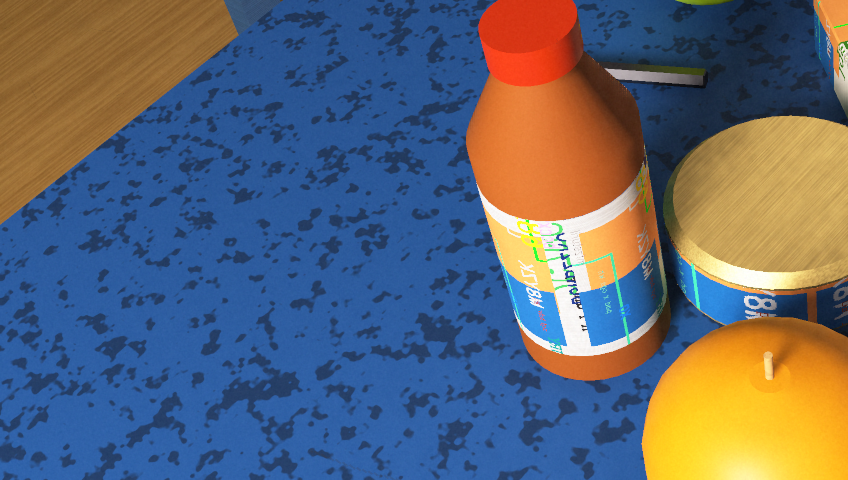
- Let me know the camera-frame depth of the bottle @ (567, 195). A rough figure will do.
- 414 millimeters
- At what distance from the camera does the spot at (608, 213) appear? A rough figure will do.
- 425 millimeters
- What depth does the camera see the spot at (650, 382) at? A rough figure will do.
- 478 millimeters
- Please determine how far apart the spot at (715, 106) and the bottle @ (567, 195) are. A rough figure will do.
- 174 millimeters
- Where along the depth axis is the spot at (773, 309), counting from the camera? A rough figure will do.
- 462 millimeters
